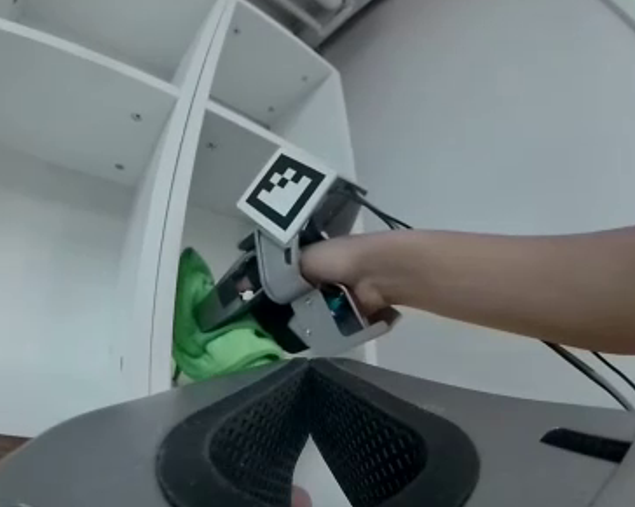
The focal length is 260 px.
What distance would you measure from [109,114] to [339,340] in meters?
0.354

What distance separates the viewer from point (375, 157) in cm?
85.1

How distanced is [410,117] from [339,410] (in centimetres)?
90.0

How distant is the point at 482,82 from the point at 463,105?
93mm

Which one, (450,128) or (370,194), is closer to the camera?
(450,128)

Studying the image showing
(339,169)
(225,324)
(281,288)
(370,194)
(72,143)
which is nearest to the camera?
(281,288)

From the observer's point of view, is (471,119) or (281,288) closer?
(281,288)

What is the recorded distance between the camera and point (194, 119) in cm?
24.4

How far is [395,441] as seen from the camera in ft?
0.216

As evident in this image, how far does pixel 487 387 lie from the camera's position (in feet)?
1.705

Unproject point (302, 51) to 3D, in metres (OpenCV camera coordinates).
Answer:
(-0.027, -0.436, 0.475)

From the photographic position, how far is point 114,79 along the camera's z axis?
0.644 ft

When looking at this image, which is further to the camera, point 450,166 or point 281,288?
point 450,166

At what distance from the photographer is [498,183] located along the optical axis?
57.5 cm

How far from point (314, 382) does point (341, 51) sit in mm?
1429

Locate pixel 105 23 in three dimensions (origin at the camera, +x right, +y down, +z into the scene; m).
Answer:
(-0.424, -0.458, 0.318)

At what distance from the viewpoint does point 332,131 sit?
0.499 m

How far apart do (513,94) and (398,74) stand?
43.3 cm

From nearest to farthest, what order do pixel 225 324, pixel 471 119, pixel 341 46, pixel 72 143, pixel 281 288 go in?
pixel 281 288, pixel 225 324, pixel 72 143, pixel 471 119, pixel 341 46

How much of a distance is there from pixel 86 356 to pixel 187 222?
0.277 metres

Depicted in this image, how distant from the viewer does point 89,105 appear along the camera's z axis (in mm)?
217

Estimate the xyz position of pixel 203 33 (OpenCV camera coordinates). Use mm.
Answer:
(-159, -310, 279)

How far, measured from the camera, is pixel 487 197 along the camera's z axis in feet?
1.940
